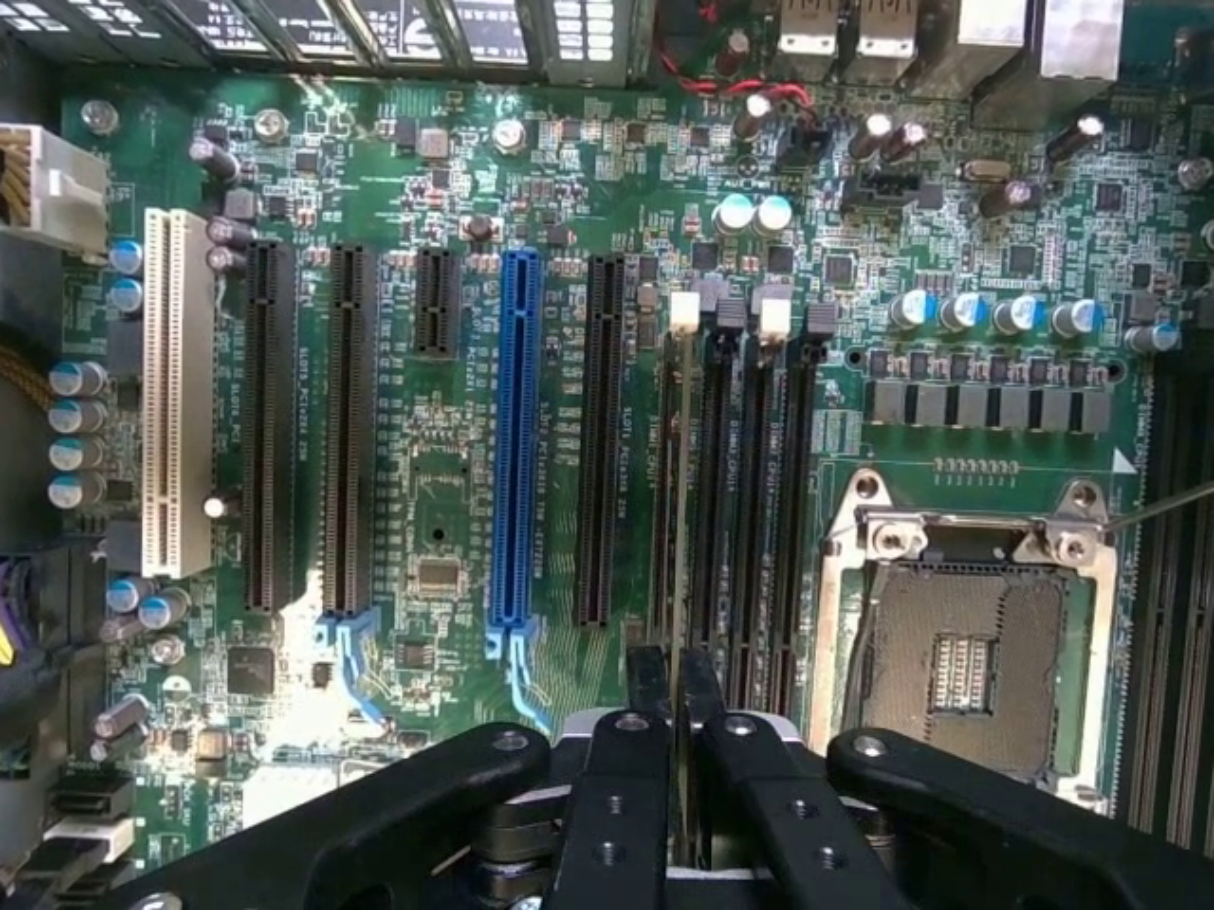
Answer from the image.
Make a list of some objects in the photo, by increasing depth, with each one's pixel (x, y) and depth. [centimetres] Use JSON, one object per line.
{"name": "white plastic connector", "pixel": [61, 188], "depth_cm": 16.1}
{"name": "white plastic connector", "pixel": [683, 306], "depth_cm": 16.6}
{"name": "white plastic connector", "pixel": [774, 313], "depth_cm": 16.7}
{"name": "white plastic connector", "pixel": [179, 285], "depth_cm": 16.8}
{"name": "green motherboard", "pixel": [932, 309], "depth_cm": 18.3}
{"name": "white plastic connector", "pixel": [118, 837], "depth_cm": 18.5}
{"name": "white plastic connector", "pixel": [270, 791], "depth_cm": 18.8}

